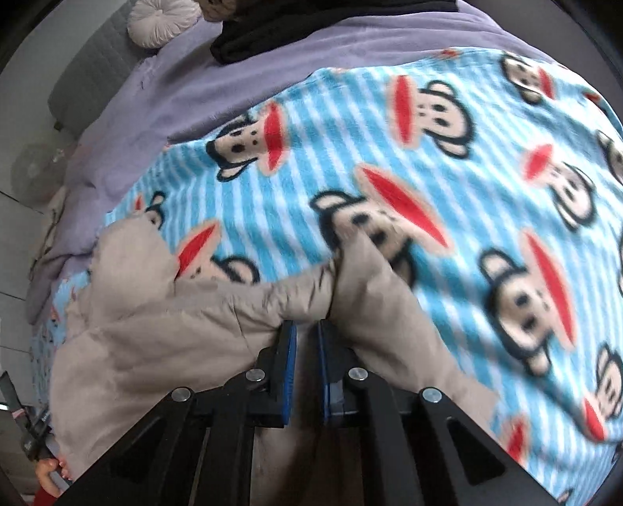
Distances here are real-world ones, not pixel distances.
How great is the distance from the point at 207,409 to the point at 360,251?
10.2 centimetres

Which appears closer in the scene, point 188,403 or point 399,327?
point 188,403

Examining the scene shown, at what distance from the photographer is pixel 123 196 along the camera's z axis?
0.862 feet

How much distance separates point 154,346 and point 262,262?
0.282 feet

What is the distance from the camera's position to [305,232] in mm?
145

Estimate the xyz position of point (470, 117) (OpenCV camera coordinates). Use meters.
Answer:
(0.129, -0.113, 0.142)

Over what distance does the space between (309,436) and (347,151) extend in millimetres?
178

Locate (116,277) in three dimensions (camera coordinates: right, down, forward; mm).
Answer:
(-118, 13, 111)

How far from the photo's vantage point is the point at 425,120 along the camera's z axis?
15.1 cm

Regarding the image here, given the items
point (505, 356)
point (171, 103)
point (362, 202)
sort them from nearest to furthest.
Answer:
point (505, 356) → point (362, 202) → point (171, 103)

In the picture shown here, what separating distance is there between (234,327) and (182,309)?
36mm

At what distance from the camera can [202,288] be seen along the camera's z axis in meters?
0.142

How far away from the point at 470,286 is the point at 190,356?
0.516 ft

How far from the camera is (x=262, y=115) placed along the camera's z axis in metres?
0.176

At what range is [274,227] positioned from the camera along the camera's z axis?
0.151 metres

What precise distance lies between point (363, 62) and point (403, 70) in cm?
4.9

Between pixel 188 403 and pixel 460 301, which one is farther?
pixel 460 301

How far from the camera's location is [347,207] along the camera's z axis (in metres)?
0.143

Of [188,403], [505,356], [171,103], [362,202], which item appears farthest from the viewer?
[171,103]

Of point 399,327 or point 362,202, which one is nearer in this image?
point 399,327

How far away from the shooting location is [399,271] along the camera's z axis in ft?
0.411

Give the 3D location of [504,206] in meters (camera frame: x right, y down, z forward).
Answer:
(0.125, -0.033, 0.118)

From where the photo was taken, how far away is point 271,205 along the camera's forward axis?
15.8 cm
